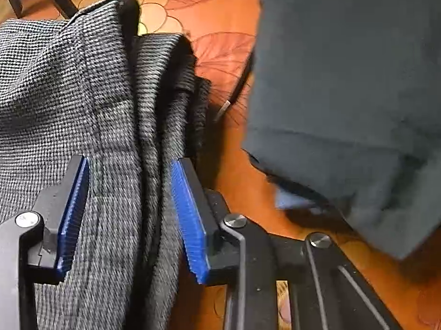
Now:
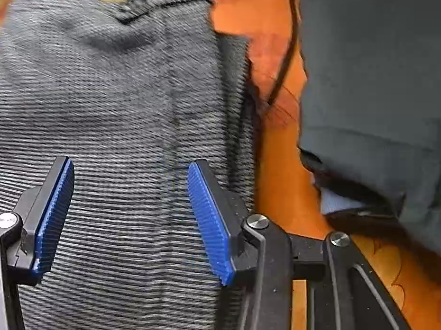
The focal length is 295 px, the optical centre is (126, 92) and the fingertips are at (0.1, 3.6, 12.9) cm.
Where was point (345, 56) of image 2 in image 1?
[297, 52]
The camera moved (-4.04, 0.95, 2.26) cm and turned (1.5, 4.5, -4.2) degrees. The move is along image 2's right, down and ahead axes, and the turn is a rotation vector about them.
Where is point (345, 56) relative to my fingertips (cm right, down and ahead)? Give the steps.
Match in image 1: (297, 52)
Lens distortion: too large to triangulate
Depth by eye ≈ 13.6 cm
Right of the camera ≈ 12.8 cm
Down from the camera ≈ -2.1 cm
Offset = (right, down, depth) - fingertips = (12.8, -2.1, 13.6) - (0.1, 3.6, 12.9) = (12.7, -5.7, 0.7) cm
Would closing now pinch that exact spot? no
